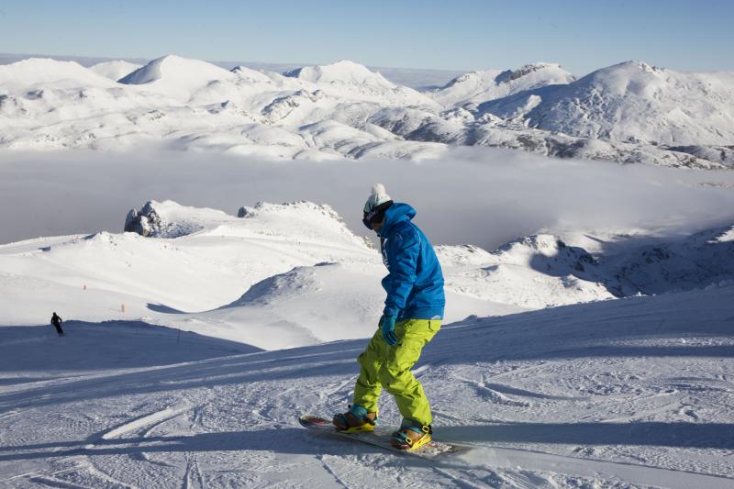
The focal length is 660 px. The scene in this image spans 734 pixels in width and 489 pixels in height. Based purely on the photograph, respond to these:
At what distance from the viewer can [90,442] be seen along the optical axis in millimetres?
5914

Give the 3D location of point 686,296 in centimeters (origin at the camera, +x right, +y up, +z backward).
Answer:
(541, -88, -1120)

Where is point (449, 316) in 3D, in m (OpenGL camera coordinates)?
(3.36, -2.97, -27.09)

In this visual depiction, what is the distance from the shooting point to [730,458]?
457 cm

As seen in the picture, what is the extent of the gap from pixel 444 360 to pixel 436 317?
131 inches

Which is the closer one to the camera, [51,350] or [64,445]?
[64,445]

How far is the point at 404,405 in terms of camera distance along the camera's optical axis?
5234mm

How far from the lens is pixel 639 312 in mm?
10312

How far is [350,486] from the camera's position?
180 inches

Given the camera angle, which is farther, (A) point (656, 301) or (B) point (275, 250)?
(B) point (275, 250)

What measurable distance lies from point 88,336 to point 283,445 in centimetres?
1271

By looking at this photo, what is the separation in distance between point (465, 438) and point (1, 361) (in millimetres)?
12536

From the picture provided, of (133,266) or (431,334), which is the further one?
(133,266)

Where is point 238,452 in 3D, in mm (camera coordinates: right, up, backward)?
(-1041, -1682, -5344)

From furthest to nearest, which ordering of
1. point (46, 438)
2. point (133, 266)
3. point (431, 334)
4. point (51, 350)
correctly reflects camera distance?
point (133, 266), point (51, 350), point (46, 438), point (431, 334)

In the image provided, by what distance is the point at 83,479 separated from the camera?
500 cm

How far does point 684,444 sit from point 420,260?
237 centimetres

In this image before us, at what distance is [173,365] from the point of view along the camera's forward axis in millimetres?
12297

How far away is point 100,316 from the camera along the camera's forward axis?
22125 millimetres

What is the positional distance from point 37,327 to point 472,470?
49.3ft

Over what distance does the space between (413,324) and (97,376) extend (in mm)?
8413

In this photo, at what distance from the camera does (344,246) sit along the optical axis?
75312 mm

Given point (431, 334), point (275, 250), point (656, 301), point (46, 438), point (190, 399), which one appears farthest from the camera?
point (275, 250)
